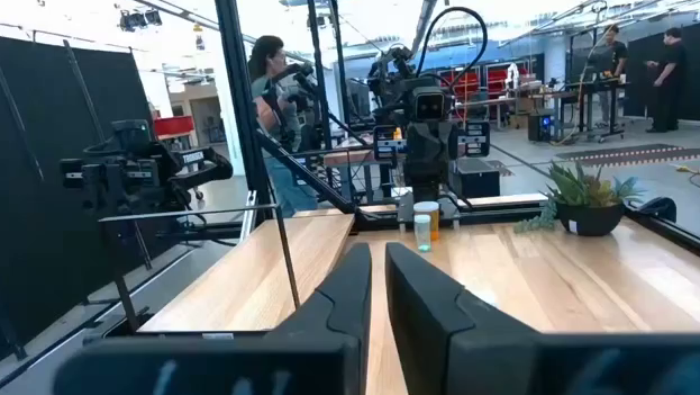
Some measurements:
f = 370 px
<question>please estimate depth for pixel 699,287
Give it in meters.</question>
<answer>0.44</answer>
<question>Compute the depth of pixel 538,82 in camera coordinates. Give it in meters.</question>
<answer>4.53</answer>
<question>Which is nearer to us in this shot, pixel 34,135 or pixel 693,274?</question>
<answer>pixel 693,274</answer>
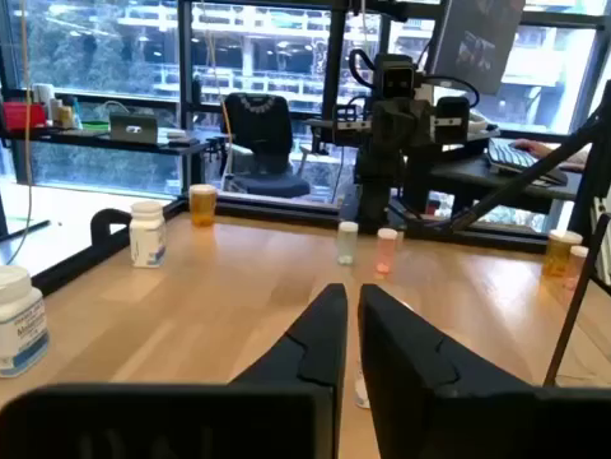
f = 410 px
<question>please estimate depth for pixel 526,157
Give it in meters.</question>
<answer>1.07</answer>
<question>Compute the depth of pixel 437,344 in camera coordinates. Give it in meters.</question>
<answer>0.07</answer>
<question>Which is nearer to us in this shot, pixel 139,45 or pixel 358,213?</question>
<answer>pixel 358,213</answer>
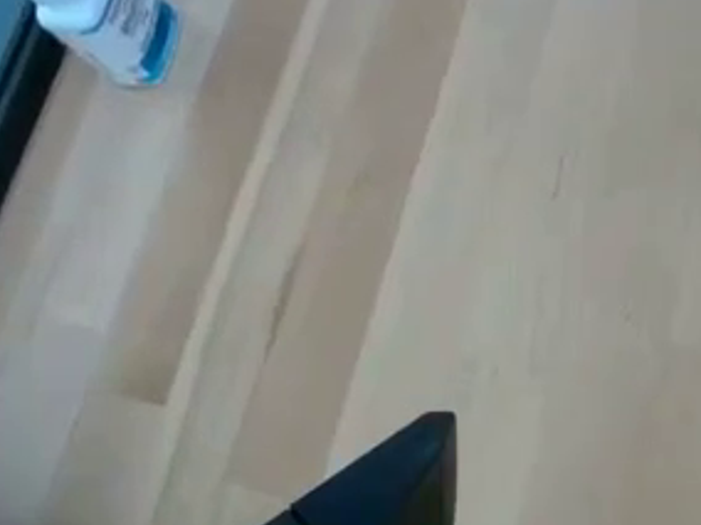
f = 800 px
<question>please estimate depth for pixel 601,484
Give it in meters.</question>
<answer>0.33</answer>
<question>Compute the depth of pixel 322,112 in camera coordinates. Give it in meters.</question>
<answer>0.45</answer>
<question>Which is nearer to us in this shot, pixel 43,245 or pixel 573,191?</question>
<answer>pixel 573,191</answer>
